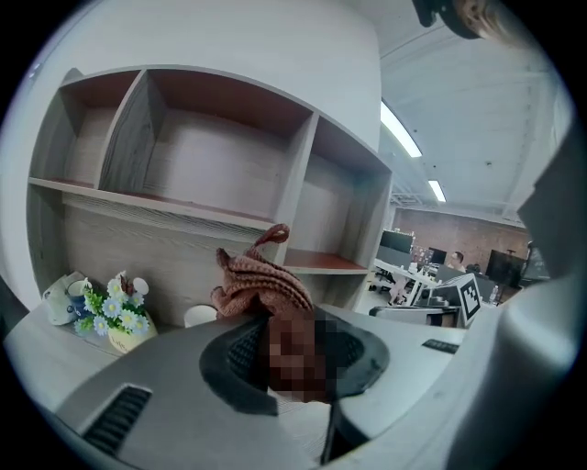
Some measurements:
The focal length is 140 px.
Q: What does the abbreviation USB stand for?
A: Universal Serial Bus.
Q: Range to the surface at (288,297)?
A: I'd estimate 8.3 cm.
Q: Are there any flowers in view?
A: Yes, in a small pot.
Q: Estimate the distance between the camera and the cloth at (259,287).
A: It's roughly 8.1 cm from the lens.
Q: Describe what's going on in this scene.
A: A gripper is holding a brown cloth above a desk, in front of a wood-look shelf unit with empty compartments. A small pot of flowers sits on the left. On the right, an office with monitors and ceiling lights can be seen in the background.
Q: distance camera the surface at (415,227)
A: 344.1 cm.
Q: Which is closer: the surface at (221,139), the surface at (390,278)?
A: The surface at (221,139), it seems.
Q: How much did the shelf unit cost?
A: I can't tell its price from the photo.
